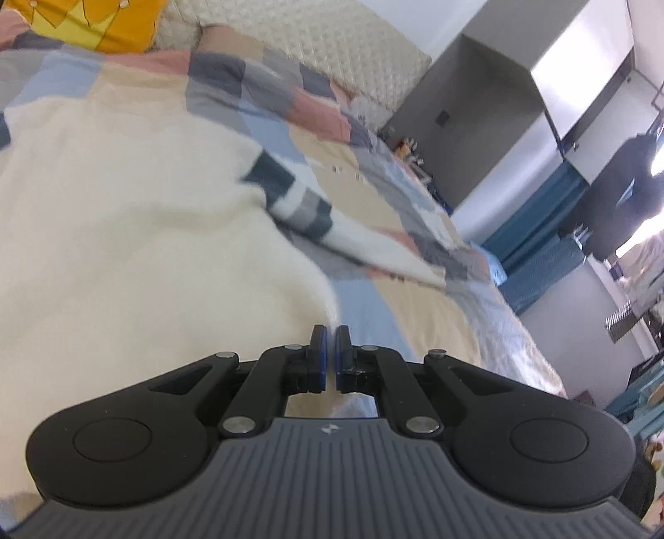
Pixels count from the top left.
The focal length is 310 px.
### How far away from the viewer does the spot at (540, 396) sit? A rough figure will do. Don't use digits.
six centimetres

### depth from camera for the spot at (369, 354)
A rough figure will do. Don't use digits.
eleven centimetres

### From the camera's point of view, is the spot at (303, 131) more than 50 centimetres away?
yes

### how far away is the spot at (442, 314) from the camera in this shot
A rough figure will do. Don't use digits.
sixty-one centimetres

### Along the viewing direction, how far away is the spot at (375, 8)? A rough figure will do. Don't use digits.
one hundred four centimetres

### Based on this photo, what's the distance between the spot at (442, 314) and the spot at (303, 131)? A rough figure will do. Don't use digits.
sixty-six centimetres

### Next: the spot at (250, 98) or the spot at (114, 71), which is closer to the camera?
the spot at (114, 71)

